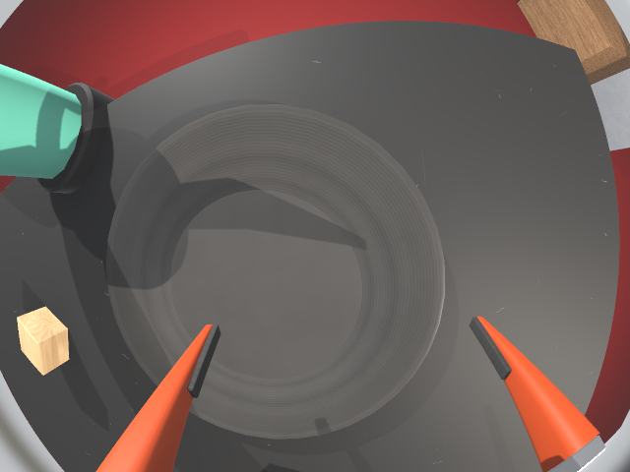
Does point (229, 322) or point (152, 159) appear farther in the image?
point (229, 322)

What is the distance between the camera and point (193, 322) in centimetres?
14.6

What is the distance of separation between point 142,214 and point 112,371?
149mm

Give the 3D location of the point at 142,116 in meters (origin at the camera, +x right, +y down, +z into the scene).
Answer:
(-0.118, -0.082, 0.140)

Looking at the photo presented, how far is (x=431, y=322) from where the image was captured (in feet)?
0.425

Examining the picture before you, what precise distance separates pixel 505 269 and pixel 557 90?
170mm

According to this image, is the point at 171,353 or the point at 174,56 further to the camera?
the point at 174,56

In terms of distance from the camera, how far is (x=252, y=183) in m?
0.138

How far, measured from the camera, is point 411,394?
0.502 feet

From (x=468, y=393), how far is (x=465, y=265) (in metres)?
0.107

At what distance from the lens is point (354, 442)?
0.157 m

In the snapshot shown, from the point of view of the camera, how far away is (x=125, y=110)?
13.9 centimetres

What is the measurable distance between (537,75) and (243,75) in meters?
0.232

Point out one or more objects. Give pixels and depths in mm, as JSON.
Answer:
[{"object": "plate", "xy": [278, 268], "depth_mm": 143}, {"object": "block", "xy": [45, 339], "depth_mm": 124}]

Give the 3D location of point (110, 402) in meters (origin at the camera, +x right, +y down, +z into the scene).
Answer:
(-0.195, 0.159, 0.160)

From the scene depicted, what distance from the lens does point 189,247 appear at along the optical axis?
0.467 feet

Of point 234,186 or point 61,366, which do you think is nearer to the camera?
point 234,186

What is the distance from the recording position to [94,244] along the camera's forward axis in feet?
0.484
